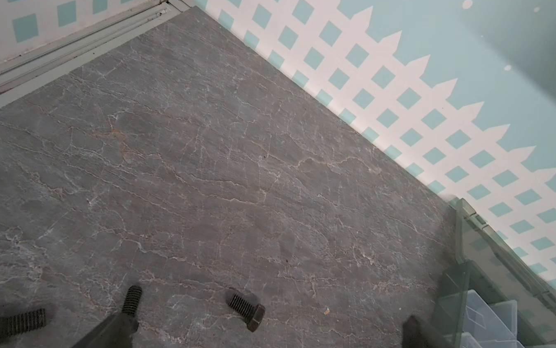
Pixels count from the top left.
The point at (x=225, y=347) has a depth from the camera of two hundred forty-six millimetres.
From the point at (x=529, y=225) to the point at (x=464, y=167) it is one hundred ninety millimetres.
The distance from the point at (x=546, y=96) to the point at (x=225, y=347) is five hundred seventy-six millimetres.
